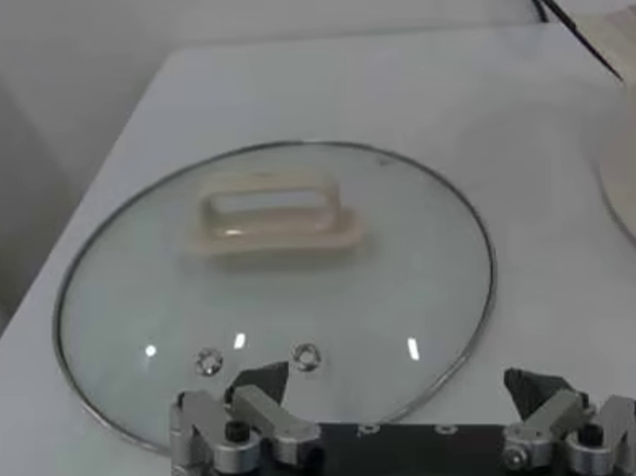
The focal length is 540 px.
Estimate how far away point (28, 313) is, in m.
0.33
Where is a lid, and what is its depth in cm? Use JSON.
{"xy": [299, 253], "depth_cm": 34.5}
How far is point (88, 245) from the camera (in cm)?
36.6
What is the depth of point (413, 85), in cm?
52.0
